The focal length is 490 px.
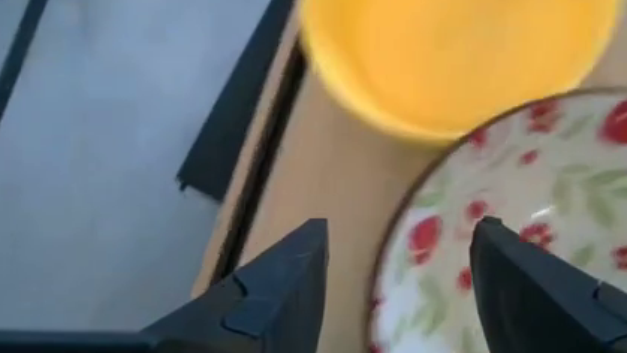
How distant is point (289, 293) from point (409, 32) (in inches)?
7.22

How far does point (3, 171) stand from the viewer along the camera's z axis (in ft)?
4.757

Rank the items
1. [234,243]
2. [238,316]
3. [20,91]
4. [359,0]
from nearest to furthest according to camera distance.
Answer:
[238,316], [359,0], [234,243], [20,91]

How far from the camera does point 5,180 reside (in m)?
1.443

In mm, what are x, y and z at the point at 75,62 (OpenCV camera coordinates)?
(-679, -331, 1438)

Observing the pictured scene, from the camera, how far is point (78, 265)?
1.328 metres

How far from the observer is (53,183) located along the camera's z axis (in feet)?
4.570

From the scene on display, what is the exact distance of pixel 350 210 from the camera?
0.765 feet

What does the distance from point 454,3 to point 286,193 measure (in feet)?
0.402

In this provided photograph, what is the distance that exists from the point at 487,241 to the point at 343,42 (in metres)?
0.150

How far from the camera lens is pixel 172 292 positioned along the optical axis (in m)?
1.234

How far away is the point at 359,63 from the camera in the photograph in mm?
225

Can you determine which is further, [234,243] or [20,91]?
[20,91]

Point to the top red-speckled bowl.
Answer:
(591, 256)

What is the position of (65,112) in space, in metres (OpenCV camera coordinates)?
(-0.695, -0.181, 1.419)

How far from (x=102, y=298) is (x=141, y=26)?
74.1 centimetres

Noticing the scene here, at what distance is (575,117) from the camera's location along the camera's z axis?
13.0cm

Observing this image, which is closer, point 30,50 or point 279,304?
point 279,304
